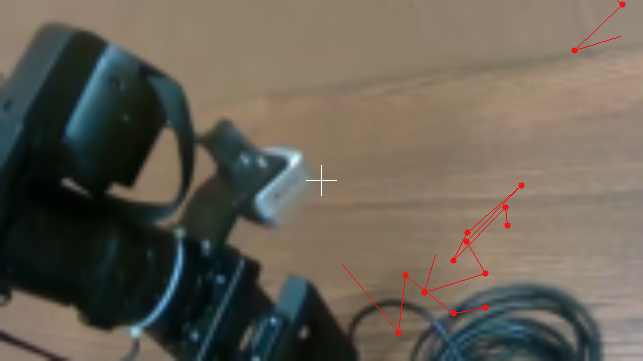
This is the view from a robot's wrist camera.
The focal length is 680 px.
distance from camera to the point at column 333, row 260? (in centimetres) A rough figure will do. 61
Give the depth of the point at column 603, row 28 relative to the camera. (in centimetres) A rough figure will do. 59
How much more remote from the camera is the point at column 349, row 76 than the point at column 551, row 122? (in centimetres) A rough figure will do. 17
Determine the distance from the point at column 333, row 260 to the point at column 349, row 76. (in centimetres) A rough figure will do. 24
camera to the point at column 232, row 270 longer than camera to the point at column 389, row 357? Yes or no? no
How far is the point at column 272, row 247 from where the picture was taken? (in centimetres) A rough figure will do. 66
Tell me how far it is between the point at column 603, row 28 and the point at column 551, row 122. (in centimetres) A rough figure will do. 9
